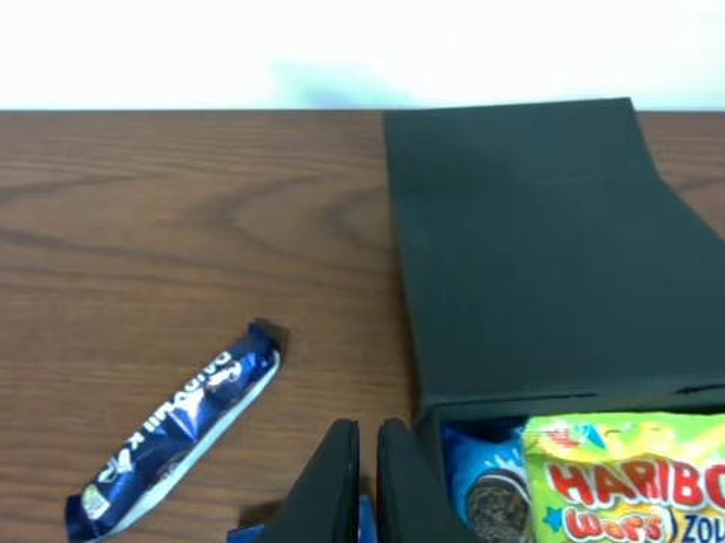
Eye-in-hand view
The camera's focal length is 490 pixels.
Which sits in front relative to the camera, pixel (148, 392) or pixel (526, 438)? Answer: Pixel (526, 438).
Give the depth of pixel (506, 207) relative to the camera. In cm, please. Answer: Around 33.3 cm.
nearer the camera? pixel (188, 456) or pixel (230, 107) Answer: Pixel (188, 456).
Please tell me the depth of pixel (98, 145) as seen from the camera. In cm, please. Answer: Around 38.7 cm.
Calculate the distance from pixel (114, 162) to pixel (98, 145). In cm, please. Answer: Around 2.3 cm.
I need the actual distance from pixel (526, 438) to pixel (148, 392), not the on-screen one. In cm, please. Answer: Around 22.6 cm.
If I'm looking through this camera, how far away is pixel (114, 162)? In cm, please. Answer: Around 38.1 cm.
